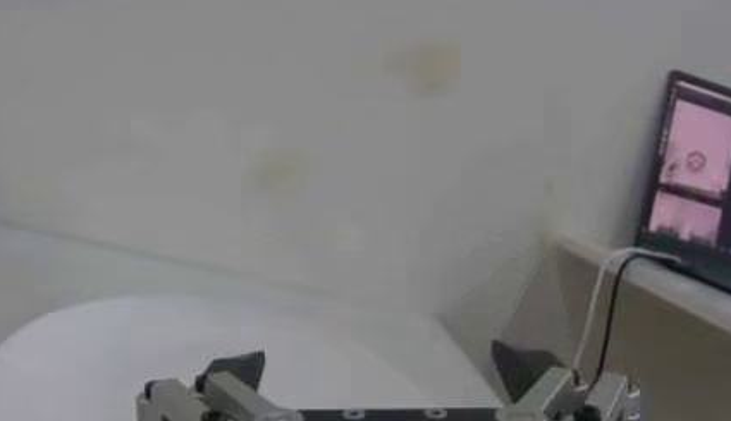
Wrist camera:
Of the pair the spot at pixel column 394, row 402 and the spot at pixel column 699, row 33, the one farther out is the spot at pixel column 699, row 33.
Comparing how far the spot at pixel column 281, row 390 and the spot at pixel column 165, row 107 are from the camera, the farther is the spot at pixel column 165, row 107.
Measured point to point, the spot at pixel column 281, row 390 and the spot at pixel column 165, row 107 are 40.0 centimetres apart.
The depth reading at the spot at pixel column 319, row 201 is 74.2 centimetres.
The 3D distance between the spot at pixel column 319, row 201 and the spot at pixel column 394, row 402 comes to 32.8 centimetres.
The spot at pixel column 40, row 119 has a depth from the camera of 66.5 centimetres.
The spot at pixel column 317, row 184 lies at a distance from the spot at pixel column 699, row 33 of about 57.0 centimetres.
